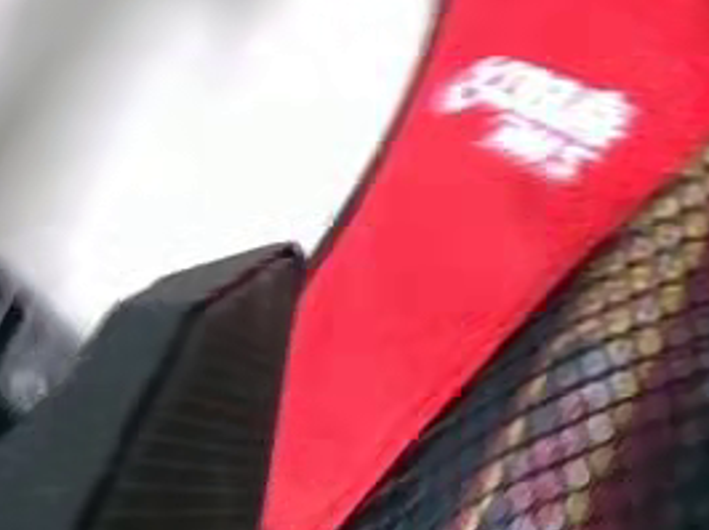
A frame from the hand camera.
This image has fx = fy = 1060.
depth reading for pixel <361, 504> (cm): 15
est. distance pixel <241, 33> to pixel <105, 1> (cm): 7
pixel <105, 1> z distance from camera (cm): 32
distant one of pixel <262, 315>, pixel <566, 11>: pixel <566, 11>
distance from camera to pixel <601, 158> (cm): 14
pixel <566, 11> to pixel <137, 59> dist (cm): 17
